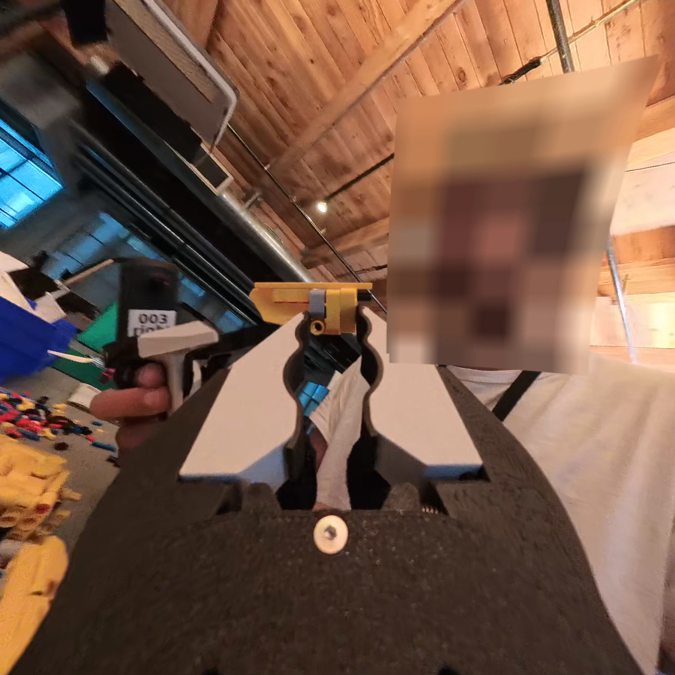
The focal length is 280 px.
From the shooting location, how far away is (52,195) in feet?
16.233

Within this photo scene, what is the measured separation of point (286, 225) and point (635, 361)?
4.554 m

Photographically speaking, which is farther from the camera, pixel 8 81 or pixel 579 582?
pixel 8 81

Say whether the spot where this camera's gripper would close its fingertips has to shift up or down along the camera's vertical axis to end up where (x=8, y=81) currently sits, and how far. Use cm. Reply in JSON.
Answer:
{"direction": "up", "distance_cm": 330.1}

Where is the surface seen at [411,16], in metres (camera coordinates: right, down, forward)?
(0.423, -1.833, 1.618)

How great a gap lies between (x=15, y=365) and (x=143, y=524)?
0.532 m

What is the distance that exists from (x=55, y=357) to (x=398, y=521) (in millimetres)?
686

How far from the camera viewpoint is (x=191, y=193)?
4.631 meters

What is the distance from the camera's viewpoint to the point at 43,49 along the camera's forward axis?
3.538 meters

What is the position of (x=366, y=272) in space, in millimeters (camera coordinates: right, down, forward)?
(445, -1012, 4396)

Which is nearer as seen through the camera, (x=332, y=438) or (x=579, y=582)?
(x=579, y=582)

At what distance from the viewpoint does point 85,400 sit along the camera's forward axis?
0.519m

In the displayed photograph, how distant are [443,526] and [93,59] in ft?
14.455

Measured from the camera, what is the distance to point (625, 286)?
2.545 meters

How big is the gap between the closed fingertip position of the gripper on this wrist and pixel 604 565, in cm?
31.4

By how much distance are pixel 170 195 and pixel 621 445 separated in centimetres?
595.7

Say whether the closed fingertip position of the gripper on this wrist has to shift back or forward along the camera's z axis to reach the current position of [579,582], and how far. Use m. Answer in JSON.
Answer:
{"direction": "back", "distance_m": 0.105}

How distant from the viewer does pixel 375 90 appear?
2352mm

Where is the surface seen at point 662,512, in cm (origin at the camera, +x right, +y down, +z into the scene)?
(27.8, 15.0, 24.3)

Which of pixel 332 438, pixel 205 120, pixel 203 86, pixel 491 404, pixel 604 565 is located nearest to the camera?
pixel 604 565

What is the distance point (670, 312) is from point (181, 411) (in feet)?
12.393

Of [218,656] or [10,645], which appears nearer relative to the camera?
[218,656]

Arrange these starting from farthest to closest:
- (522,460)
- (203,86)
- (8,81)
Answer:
(8,81) → (203,86) → (522,460)

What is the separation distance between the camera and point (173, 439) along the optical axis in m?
0.070

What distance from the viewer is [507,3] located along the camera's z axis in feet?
5.414

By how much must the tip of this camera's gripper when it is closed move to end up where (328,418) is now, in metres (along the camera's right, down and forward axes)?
(-0.015, 0.149, 0.319)

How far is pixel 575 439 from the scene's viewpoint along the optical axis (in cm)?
28.9
